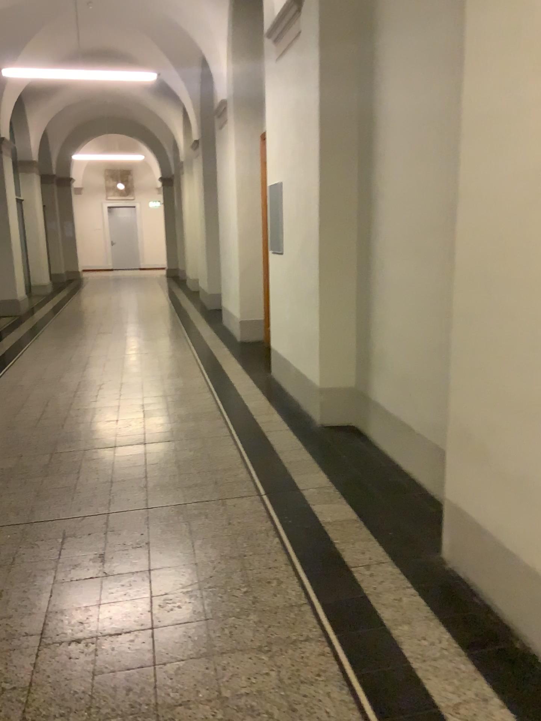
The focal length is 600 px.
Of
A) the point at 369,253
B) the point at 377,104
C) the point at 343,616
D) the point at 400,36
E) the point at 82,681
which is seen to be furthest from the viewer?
the point at 369,253

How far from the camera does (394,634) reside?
215cm

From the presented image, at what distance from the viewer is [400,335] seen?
11.8 feet

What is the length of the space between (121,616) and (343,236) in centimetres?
281

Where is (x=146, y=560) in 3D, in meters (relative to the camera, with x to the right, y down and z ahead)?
(-0.54, 0.92, 2.65)

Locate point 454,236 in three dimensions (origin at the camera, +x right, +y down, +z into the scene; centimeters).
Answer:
(73, -46, 237)

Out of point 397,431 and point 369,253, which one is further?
point 369,253

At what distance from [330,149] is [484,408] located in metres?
2.39

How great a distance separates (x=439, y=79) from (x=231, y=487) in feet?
7.84

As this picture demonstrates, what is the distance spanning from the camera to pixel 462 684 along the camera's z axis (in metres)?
1.90

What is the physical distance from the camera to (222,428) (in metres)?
4.34

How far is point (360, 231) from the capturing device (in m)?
4.20

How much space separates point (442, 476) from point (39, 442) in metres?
2.72

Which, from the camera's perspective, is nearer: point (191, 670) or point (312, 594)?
point (191, 670)

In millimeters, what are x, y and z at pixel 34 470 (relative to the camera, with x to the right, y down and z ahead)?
(-1454, 728, 3697)

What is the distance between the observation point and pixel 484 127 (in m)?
2.12

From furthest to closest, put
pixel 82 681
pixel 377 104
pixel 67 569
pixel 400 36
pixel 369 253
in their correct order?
1. pixel 369 253
2. pixel 377 104
3. pixel 400 36
4. pixel 67 569
5. pixel 82 681

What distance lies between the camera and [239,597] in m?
2.38

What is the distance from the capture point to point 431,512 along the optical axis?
10.0ft

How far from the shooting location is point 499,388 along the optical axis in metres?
2.15

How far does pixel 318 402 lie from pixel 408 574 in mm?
2084

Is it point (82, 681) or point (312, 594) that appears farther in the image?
point (312, 594)

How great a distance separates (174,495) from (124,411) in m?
1.63
